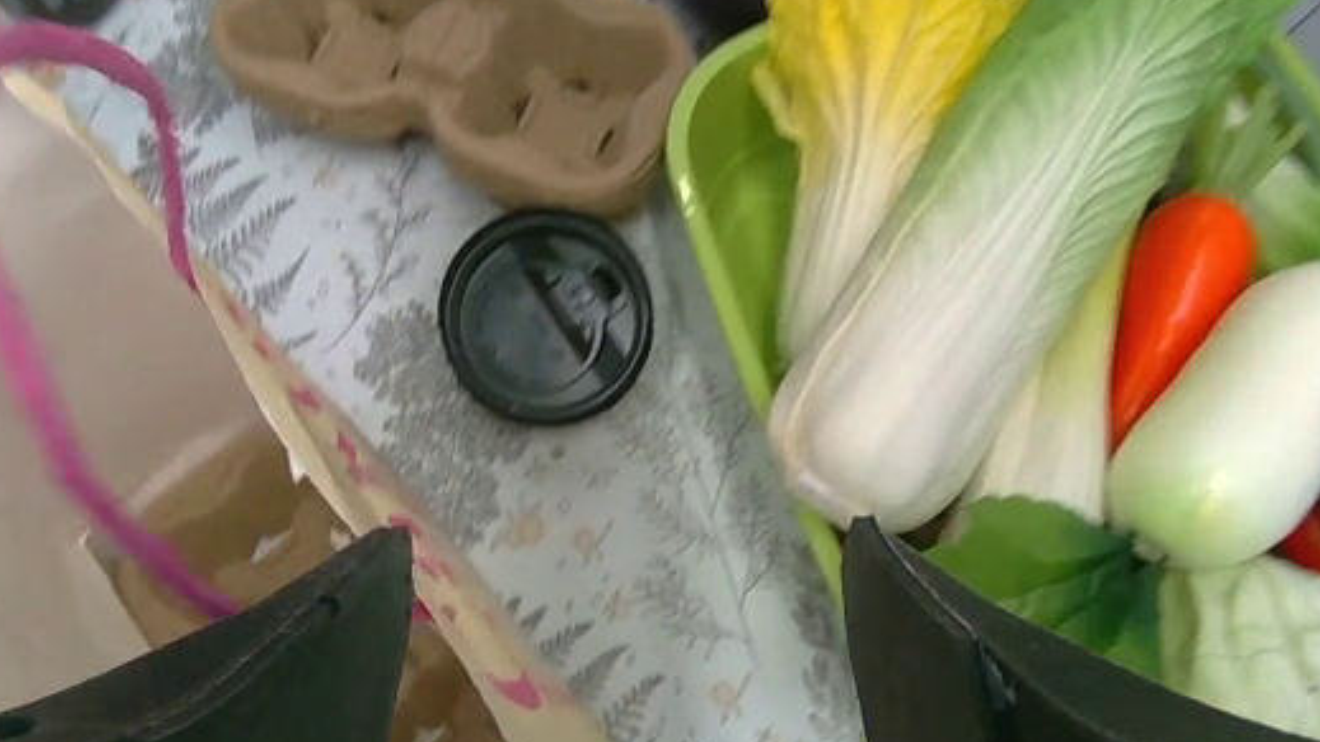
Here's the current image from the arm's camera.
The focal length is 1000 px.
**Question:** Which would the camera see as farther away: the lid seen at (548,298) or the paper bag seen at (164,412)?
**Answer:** The lid.

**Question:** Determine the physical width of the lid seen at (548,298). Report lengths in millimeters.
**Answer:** About 91 mm.

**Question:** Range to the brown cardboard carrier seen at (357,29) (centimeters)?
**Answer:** About 49 cm.

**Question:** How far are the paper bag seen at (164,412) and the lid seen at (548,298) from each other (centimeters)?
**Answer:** About 16 cm.

